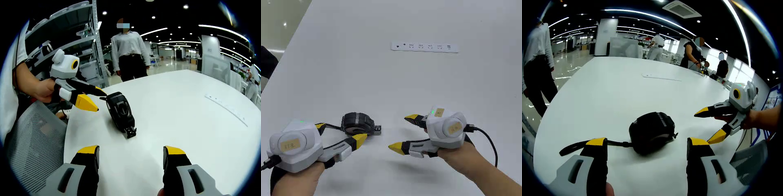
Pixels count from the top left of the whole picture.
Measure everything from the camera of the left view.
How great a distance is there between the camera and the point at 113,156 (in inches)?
6.52

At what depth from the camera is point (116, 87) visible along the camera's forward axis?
0.565 meters

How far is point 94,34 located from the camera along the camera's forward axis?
72.0 cm

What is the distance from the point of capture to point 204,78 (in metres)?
0.501

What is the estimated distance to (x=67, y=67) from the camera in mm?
152

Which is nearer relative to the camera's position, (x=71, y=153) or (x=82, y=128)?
(x=71, y=153)

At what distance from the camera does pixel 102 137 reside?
221 mm

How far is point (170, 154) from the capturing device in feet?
0.239

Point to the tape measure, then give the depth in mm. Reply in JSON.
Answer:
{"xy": [121, 110], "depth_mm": 208}

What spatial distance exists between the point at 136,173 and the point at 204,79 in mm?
753

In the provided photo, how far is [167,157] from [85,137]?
241mm

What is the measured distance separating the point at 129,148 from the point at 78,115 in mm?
293

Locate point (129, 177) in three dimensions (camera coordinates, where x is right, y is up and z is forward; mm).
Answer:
(-5, -141, 119)

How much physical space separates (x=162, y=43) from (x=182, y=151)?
6.731 meters

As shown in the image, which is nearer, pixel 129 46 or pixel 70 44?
pixel 70 44

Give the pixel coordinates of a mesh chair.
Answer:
[37, 147]

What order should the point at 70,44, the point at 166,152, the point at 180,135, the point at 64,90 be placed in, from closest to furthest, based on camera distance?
the point at 166,152 → the point at 64,90 → the point at 180,135 → the point at 70,44

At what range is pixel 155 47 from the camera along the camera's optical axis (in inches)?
194.78

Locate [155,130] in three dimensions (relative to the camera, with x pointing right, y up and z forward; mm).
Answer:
(62, -73, 212)
